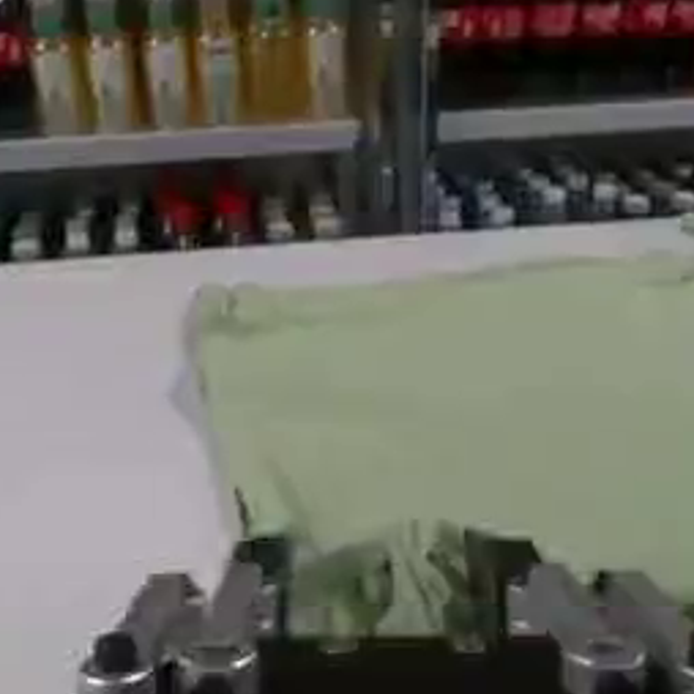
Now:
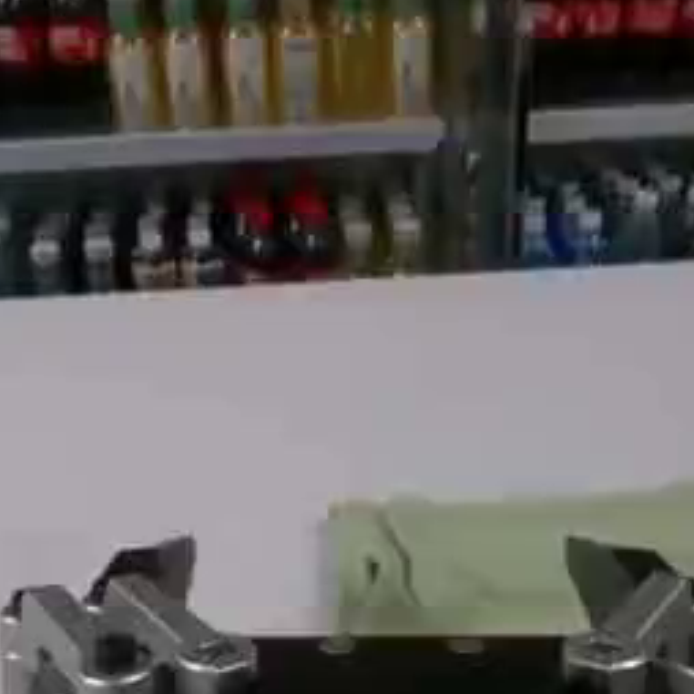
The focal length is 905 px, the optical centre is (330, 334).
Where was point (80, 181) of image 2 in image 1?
[9, 185]
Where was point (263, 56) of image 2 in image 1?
[184, 60]
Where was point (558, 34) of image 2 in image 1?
[466, 38]
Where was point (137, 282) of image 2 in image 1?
hidden
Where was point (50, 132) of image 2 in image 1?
out of view
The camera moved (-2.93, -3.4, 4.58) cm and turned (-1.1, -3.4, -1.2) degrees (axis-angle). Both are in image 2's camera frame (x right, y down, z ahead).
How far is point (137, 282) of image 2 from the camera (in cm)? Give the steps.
In image 1: hidden, so can't triangulate
Depth ≈ 125.0 cm
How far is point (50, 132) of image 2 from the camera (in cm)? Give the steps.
In image 1: out of view, so can't triangulate
Depth ≈ 115.9 cm
